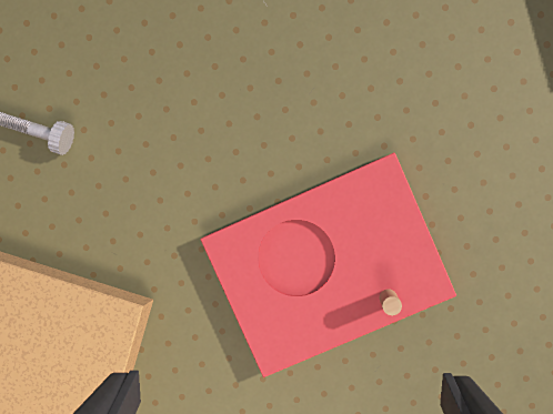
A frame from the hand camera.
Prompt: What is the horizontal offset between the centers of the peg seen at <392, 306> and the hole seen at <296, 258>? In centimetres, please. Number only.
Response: 5.9

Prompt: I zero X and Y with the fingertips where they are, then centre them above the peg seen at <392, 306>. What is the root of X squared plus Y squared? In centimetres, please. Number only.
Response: 4.8

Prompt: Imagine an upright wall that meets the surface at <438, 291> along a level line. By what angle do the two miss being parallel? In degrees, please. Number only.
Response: 90

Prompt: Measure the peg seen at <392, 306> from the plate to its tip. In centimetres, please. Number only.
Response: 2.6

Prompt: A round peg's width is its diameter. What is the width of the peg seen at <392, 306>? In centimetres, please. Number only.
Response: 1.0

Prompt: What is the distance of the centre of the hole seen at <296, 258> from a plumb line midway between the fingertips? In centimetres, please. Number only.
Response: 1.3

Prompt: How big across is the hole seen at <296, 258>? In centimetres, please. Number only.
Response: 4.6

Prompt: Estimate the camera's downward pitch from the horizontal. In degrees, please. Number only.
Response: 85

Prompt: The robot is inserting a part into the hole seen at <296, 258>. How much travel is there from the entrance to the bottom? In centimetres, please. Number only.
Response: 0.4

